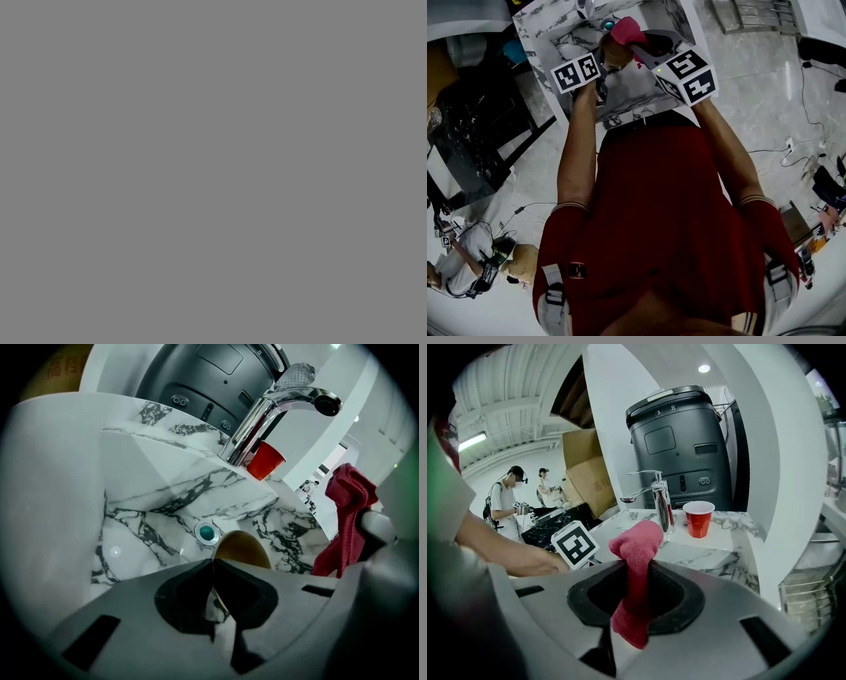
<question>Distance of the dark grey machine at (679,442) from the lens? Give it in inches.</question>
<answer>16.2 inches</answer>
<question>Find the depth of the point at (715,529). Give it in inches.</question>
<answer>8.8 inches</answer>
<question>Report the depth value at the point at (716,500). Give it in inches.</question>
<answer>17.4 inches</answer>
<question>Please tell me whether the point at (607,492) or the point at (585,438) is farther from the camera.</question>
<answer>the point at (607,492)</answer>
